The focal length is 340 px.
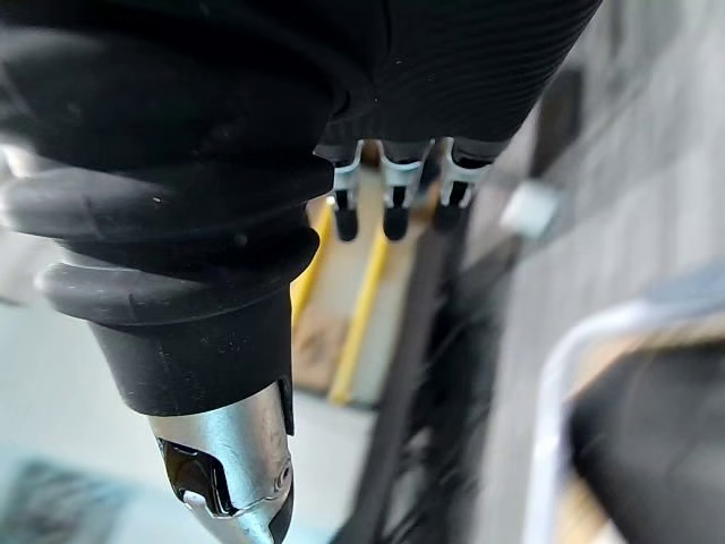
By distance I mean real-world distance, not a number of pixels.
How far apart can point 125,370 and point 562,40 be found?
0.105 meters

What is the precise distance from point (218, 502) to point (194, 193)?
0.234ft

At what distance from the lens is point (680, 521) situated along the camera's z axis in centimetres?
17.9

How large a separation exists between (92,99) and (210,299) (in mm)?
32

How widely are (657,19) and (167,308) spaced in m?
1.415

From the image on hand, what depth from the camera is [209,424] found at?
7.4cm

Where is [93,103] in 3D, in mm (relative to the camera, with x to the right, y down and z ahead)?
(-31, -22, 40)

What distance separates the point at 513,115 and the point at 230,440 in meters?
0.102

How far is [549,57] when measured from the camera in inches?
2.65

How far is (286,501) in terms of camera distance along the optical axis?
0.297 feet

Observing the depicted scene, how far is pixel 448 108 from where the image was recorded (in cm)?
7.8

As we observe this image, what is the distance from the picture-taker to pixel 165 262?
57mm

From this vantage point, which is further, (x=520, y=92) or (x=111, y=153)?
(x=520, y=92)

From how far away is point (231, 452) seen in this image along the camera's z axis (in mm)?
78

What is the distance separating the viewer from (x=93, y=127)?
0.139 feet

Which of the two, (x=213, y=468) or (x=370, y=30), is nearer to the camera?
(x=370, y=30)

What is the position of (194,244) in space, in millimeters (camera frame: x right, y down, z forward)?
(-27, -7, 58)

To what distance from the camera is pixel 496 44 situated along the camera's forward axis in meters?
0.062

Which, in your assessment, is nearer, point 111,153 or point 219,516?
point 111,153

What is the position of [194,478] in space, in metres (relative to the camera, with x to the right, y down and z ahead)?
(-0.036, 0.044, 0.078)
